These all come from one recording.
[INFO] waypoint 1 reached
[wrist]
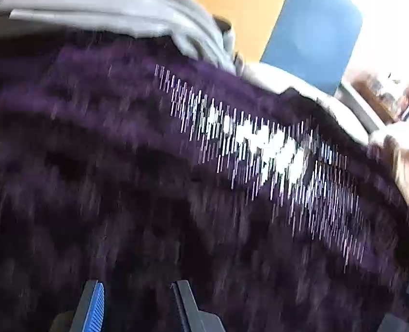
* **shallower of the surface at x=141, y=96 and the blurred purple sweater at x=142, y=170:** blurred purple sweater at x=142, y=170
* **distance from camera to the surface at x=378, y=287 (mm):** 211
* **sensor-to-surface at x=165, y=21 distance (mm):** 651
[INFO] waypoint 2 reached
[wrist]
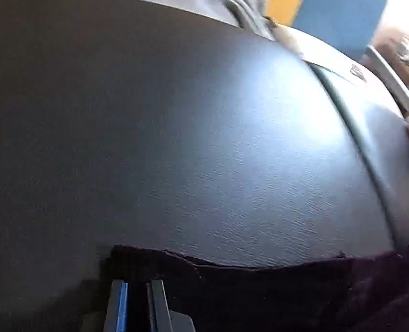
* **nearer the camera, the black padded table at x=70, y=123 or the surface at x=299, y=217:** black padded table at x=70, y=123
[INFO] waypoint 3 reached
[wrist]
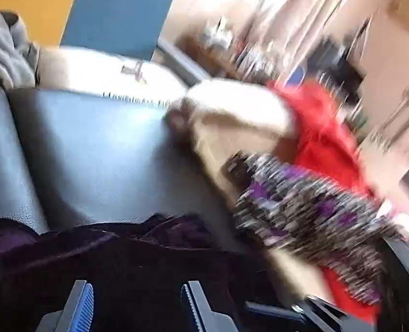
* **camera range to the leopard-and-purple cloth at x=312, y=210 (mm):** 389
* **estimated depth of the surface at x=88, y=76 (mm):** 672
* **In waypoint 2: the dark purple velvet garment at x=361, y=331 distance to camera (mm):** 157
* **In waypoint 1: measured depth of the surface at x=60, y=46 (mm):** 256
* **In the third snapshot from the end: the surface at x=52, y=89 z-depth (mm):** 210
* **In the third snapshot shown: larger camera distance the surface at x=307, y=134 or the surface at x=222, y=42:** surface at x=222, y=42
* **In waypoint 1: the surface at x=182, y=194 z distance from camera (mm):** 189
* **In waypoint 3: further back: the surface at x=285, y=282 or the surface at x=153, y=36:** surface at x=153, y=36
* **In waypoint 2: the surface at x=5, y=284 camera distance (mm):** 103
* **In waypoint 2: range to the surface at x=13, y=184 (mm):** 133
